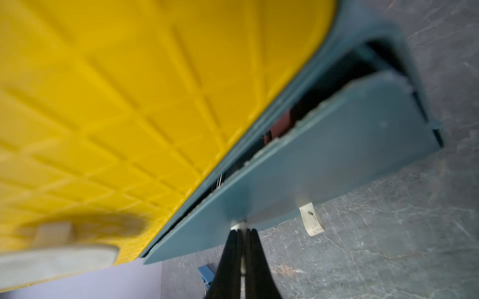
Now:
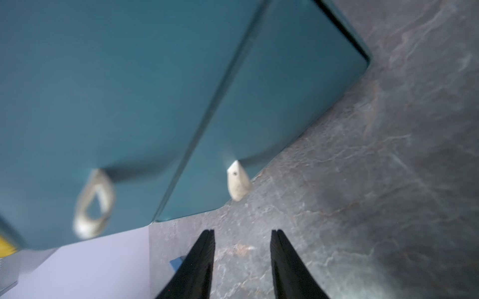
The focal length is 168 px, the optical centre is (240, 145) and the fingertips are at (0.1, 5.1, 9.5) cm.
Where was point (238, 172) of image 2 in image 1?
[314, 213]
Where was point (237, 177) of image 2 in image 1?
[313, 217]
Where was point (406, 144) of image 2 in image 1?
[469, 216]
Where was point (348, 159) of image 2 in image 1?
[412, 216]
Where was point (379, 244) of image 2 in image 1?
[440, 291]
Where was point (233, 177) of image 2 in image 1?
[309, 215]
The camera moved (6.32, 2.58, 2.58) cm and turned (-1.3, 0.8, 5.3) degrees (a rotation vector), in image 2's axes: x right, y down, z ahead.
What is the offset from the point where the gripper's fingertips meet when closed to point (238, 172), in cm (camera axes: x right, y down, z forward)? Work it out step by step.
Match in image 1: (314, 213)
Lens distortion: small
With the camera's turn undone = (314, 213) rotated by (1.3, -0.8, -5.3) degrees = (316, 201)
Shift in x = 316 - 238 = 78 px
Pixels from centre = 316 - 240 = 76 px
Depth = (focal length * move right - pixels from centre * move ahead) / shift = (168 * 6.32 - 76 * 2.58) / 78 = (1061.76 - 196.08) / 78 = 865.68 / 78 = 11.1 cm
Right of the camera = (x - centre x) * depth / focal length = (238 - 240) * 11.1 / 168 = -0.1 cm
Down from the camera = (y - centre y) * depth / focal length = (172 - 145) * 11.1 / 168 = 1.8 cm
Offset = (right, down, depth) - fingertips = (-0.1, 1.8, 11.1) - (0.1, 5.1, 9.5) = (-0.2, -3.3, 1.6) cm
Would the fingertips close on that exact spot? no
